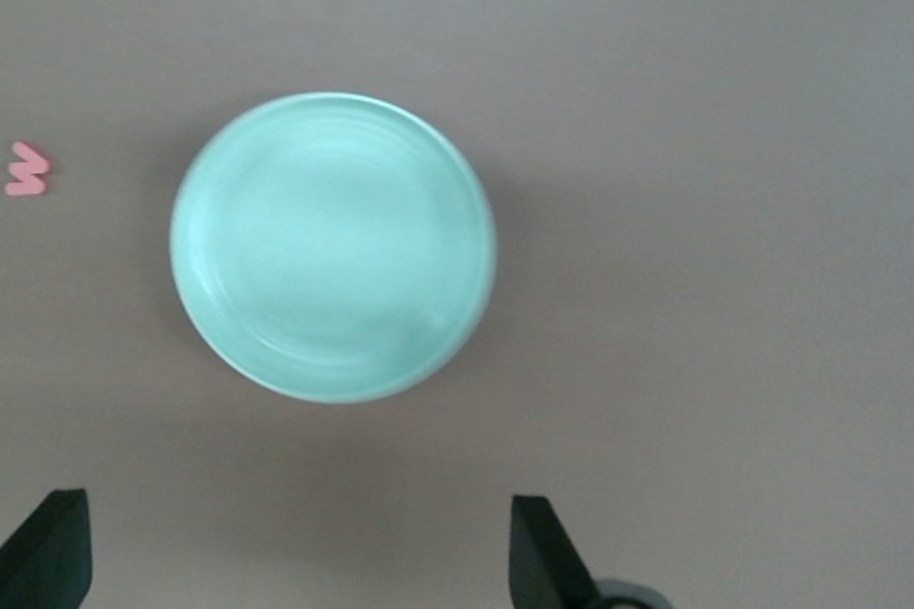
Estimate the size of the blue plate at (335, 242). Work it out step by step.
Actual size ≈ 20.4 cm
Opposite edges: (170, 247), (495, 247)
Apparent size = 495 - 170 = 325 px
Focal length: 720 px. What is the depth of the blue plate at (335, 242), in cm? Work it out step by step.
Depth = focal length · actual size / apparent size = 720 · 20.4 / 325 = 45.2 cm
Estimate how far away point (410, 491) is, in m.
0.52
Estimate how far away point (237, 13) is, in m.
0.44
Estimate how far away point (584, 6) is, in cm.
43.2
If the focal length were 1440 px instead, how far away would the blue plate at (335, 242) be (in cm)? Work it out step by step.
Depth = focal length · actual size / apparent size = 1440 · 20.4 / 325 = 90.4 cm
